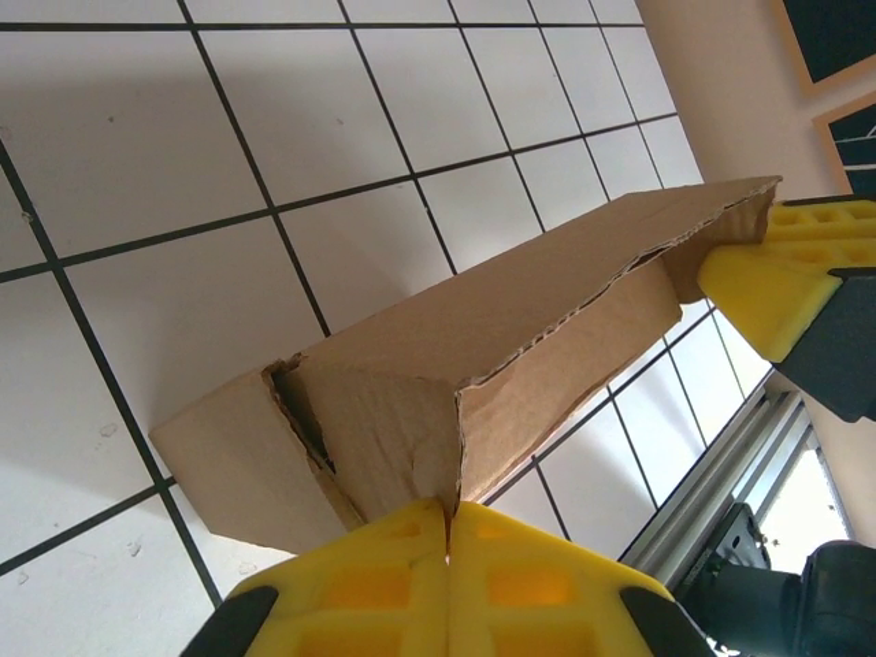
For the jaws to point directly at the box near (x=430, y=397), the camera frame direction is up.
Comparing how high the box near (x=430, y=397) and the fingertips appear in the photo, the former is higher.
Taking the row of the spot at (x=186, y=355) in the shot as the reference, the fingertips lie below it.
